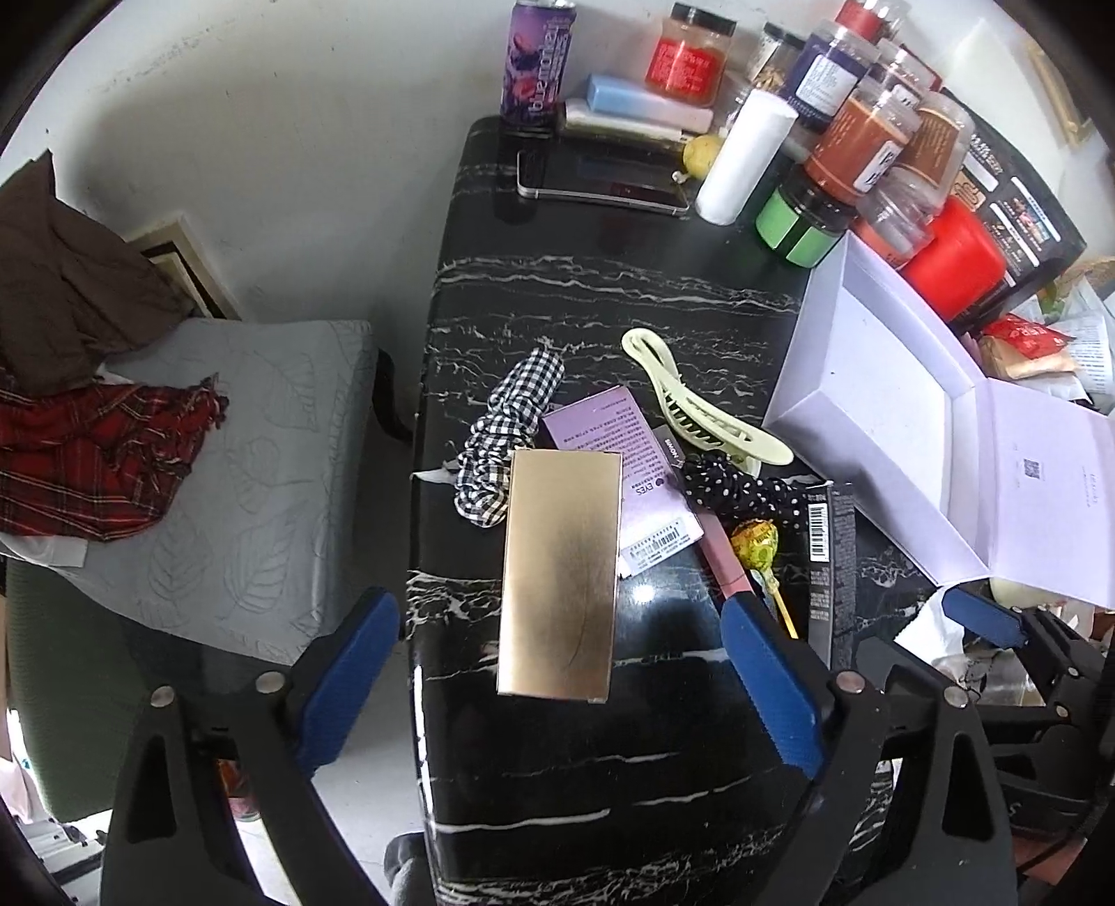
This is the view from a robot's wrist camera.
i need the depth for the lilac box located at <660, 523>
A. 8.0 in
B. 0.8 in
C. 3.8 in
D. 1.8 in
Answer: A. 8.0 in
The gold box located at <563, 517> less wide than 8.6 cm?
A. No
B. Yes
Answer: B. Yes
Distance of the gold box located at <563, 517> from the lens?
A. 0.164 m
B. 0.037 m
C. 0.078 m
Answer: A. 0.164 m
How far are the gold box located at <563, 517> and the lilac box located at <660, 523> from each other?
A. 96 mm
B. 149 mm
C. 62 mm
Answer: C. 62 mm
